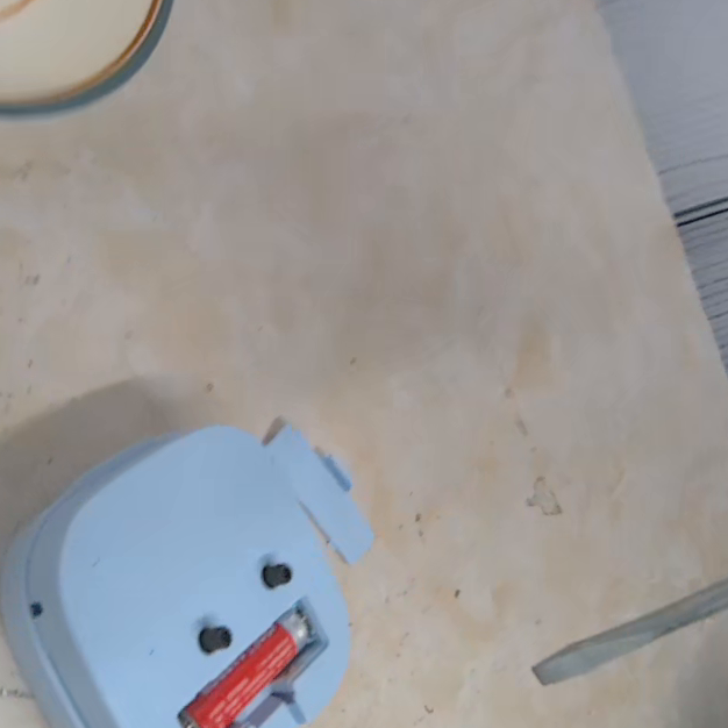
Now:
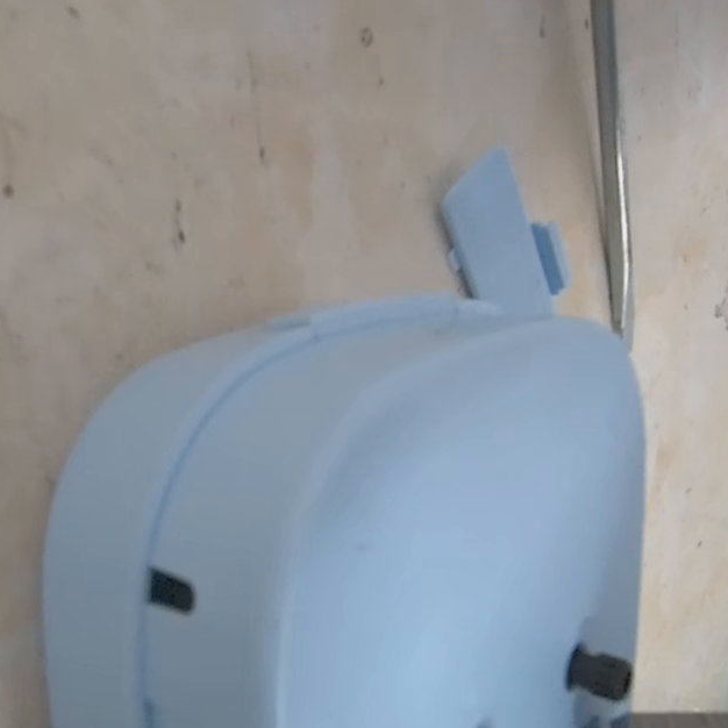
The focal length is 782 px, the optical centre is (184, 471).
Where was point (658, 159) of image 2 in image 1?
[434, 417]
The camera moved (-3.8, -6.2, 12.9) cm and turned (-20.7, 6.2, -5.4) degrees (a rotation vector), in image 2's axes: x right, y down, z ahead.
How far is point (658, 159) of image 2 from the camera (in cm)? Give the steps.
In image 1: (434, 417)
Lens distortion: small, but non-square pixels can throw off triangulation
Estimated depth ~ 19.5 cm
